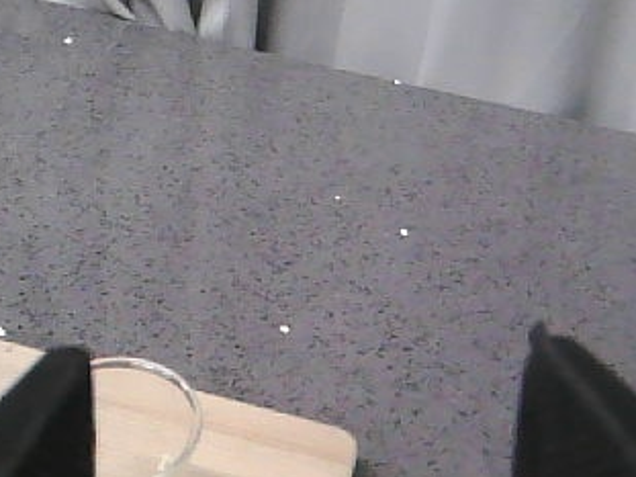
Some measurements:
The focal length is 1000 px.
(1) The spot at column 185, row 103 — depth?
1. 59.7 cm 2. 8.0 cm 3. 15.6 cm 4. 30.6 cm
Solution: 1
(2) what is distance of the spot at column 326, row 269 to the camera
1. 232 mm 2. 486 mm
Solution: 2
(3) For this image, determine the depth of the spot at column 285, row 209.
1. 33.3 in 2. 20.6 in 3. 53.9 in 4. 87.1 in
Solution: 2
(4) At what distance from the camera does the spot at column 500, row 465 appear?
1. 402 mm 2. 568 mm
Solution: 1
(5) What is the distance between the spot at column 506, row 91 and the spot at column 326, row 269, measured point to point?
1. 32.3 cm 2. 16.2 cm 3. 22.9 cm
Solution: 3
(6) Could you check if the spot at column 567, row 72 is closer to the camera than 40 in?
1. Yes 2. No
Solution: 1
